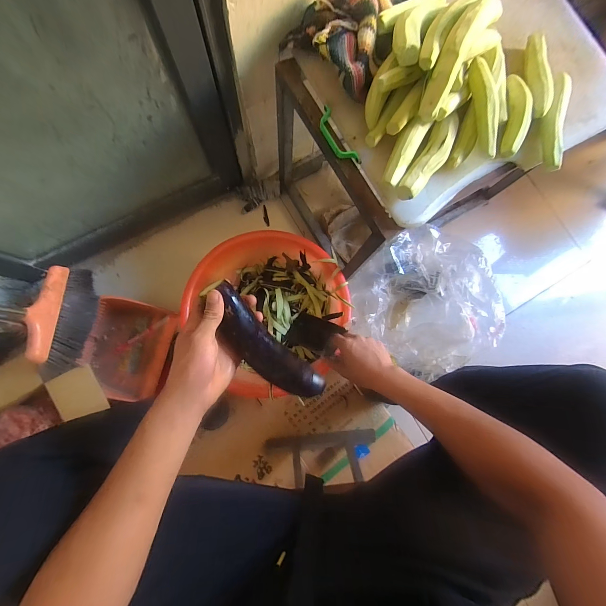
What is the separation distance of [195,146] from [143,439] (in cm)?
66.6

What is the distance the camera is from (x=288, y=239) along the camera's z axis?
785mm

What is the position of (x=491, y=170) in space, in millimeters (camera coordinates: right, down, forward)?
(353, -248, 538)

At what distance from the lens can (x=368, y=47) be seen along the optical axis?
45.8 centimetres

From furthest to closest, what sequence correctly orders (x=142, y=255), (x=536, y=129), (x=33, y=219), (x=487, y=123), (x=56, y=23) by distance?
(x=142, y=255)
(x=33, y=219)
(x=536, y=129)
(x=487, y=123)
(x=56, y=23)

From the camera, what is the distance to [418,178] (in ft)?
1.56

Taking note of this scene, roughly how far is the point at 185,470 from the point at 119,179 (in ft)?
2.49

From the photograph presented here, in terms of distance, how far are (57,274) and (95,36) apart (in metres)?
0.53

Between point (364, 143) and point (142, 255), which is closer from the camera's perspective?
point (364, 143)

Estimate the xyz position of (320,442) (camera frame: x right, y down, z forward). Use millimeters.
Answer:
(52, 407, 840)

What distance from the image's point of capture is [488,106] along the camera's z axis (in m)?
0.47

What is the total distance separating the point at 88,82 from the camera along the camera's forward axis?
1.521 feet

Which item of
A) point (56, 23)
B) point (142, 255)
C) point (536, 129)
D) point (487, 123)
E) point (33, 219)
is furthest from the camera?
point (142, 255)

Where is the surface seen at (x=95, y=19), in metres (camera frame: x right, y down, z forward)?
(-0.289, -0.394, 0.399)

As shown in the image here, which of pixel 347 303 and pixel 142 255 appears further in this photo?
pixel 142 255

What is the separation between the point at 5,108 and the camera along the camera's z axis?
447mm

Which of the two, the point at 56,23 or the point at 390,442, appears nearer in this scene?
the point at 56,23

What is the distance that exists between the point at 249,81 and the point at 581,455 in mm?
836

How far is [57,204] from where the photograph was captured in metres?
0.67

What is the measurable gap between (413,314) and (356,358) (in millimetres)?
396

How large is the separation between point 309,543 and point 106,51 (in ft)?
2.53

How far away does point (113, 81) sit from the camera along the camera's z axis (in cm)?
48.1

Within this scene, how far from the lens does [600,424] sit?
358 millimetres
